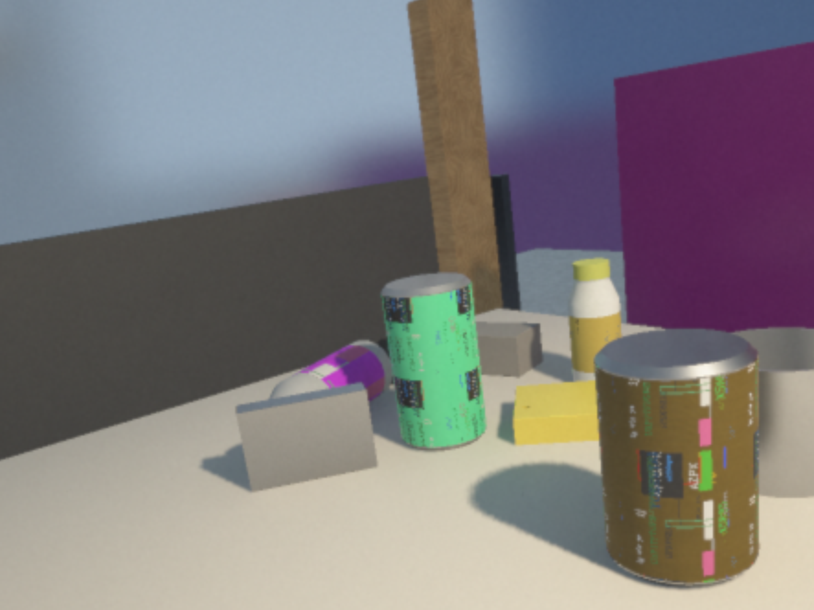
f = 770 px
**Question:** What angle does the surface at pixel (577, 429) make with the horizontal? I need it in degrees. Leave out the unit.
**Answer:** 90

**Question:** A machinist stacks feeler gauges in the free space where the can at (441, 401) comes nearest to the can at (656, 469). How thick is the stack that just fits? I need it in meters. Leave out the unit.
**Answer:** 0.163

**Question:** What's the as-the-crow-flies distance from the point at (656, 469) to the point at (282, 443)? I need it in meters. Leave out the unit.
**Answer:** 0.274

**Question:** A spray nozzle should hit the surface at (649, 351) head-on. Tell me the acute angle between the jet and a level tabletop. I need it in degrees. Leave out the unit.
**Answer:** 90

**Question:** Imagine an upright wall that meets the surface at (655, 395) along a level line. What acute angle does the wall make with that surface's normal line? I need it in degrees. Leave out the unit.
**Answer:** 90

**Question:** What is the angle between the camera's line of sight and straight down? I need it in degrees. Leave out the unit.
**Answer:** 79

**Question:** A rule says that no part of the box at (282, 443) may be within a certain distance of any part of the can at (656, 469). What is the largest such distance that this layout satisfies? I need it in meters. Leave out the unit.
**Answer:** 0.191

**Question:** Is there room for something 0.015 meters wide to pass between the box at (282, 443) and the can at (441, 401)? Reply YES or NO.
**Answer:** YES

